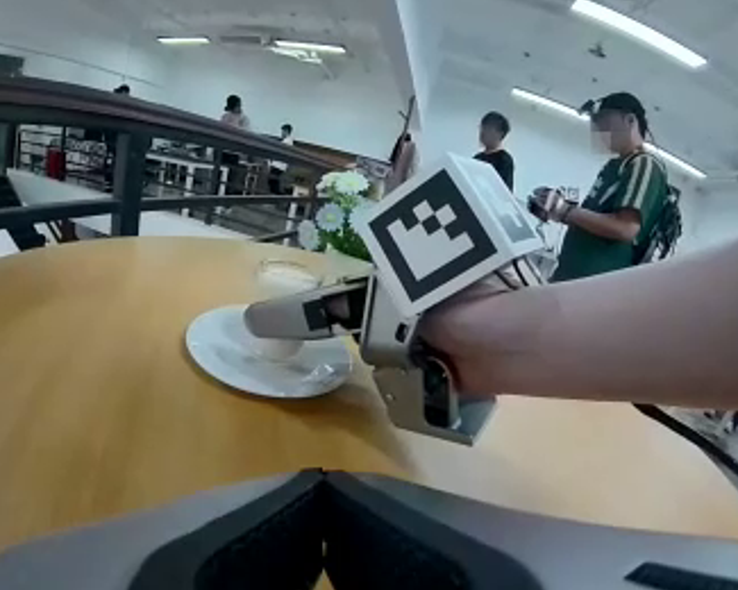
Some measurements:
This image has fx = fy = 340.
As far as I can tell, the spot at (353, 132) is 554cm from the camera.
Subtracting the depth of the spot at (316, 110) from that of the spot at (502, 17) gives -185cm.
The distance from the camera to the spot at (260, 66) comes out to 532cm.
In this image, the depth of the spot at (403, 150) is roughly 268cm.
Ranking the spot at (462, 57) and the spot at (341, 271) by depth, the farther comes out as the spot at (462, 57).
